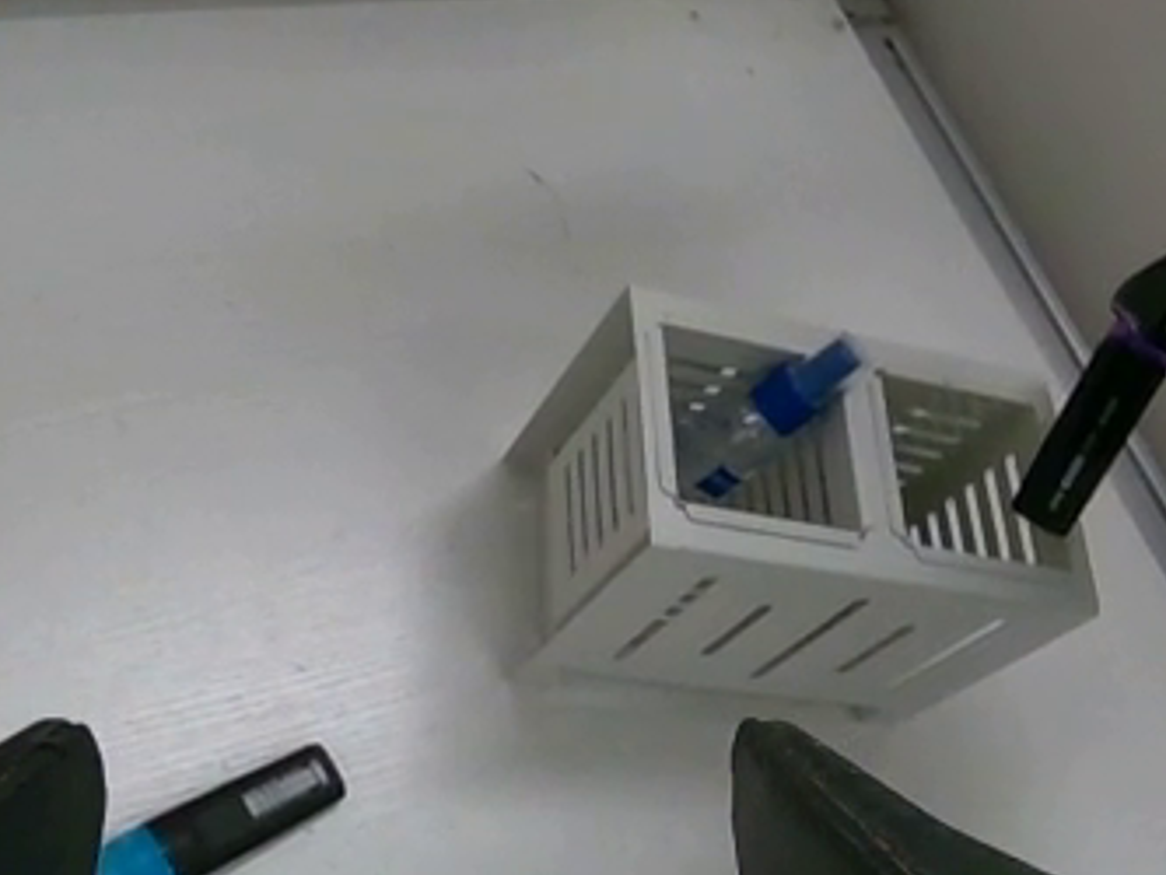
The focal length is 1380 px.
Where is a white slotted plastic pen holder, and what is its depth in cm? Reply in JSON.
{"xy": [870, 575], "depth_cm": 47.4}
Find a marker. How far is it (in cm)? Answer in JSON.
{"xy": [211, 831], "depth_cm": 47.7}
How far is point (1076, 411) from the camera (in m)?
0.49
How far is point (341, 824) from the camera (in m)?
0.51
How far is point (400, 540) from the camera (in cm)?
56.8
